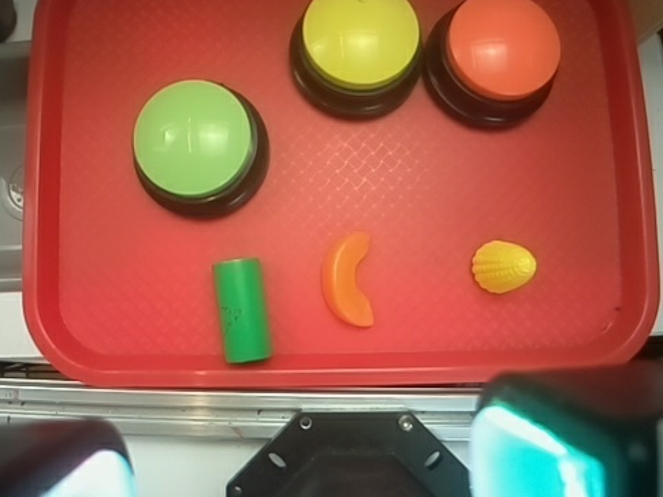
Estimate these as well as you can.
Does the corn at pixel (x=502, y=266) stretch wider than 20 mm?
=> yes
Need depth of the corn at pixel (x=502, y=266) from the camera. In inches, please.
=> 10.5
